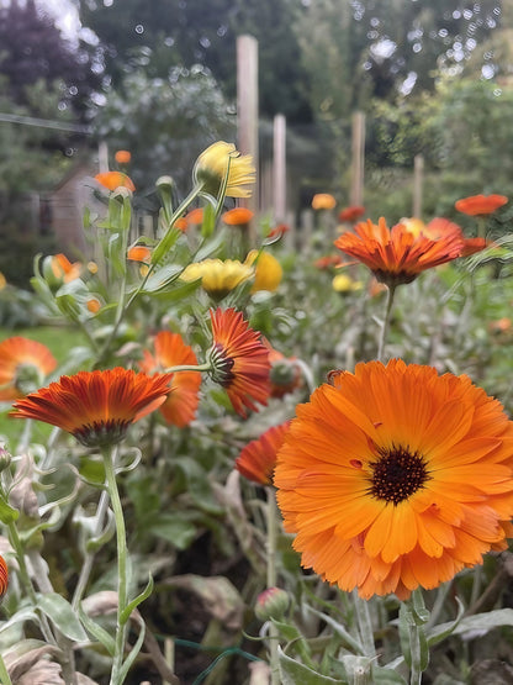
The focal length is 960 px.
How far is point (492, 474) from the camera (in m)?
0.417
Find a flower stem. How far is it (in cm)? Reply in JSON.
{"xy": [121, 565], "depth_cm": 45.4}
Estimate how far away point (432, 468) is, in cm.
44.0
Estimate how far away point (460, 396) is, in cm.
42.6
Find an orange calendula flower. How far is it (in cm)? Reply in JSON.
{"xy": [96, 404], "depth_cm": 45.0}
